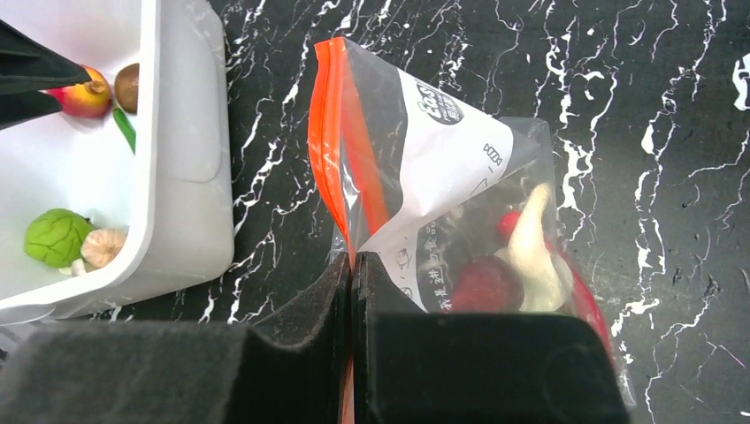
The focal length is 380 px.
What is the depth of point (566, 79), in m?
0.354
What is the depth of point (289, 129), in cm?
44.4
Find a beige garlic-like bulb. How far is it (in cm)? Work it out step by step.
Pixel: (105, 238)
Opposite edges: (90, 262), (113, 228)
Apparent size = √((113 - 90)² + (262 - 228)²) = 41 px
Physical size ≈ 4.5 cm
Distance = focal length · physical size / apparent size = 380 · 4.5 / 41 = 41.7 cm
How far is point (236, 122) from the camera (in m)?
0.475
